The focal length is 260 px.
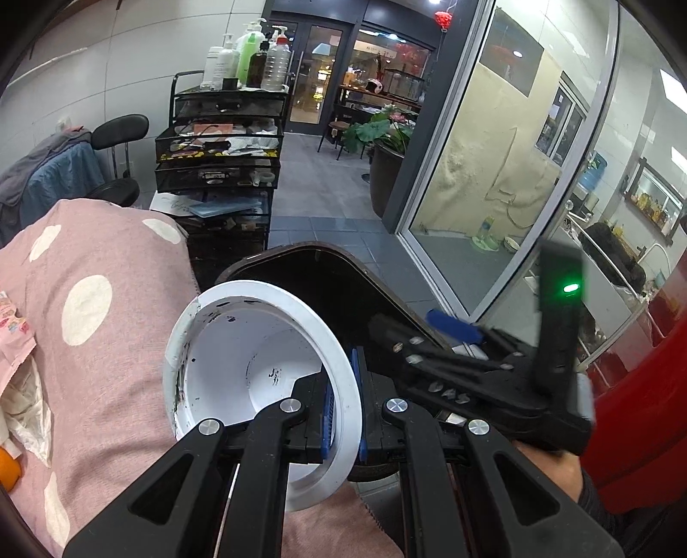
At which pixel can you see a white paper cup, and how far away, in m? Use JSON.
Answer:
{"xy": [241, 356], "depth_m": 0.126}

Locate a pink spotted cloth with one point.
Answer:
(99, 275)

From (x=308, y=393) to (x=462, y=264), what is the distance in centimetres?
168.7

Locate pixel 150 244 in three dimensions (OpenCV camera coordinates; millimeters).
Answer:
(-225, -52, 242)

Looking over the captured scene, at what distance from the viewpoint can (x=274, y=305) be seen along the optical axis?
0.10 m

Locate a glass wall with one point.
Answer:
(494, 172)

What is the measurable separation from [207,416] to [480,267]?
1.82 meters

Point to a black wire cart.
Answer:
(223, 159)

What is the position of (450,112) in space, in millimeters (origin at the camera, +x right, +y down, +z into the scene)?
(575, -956, 1115)

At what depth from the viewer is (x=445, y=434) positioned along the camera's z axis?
68mm

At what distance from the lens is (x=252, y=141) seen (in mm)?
562

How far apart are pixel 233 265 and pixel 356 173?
9.213 ft

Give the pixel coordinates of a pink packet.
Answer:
[13,326]

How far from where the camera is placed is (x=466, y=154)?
4.444 feet

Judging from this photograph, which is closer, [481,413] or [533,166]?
[481,413]

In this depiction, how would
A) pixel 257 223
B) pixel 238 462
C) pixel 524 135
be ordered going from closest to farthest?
pixel 238 462 → pixel 257 223 → pixel 524 135

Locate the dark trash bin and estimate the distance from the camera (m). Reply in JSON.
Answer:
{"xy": [344, 266], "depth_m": 0.385}

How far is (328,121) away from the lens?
339.6 cm

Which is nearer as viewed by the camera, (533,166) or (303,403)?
(303,403)

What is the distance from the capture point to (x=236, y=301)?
10.5 cm

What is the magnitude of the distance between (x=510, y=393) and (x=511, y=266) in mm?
1011

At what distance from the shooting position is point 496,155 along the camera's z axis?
139.8 centimetres

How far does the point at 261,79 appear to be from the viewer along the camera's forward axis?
55.1cm
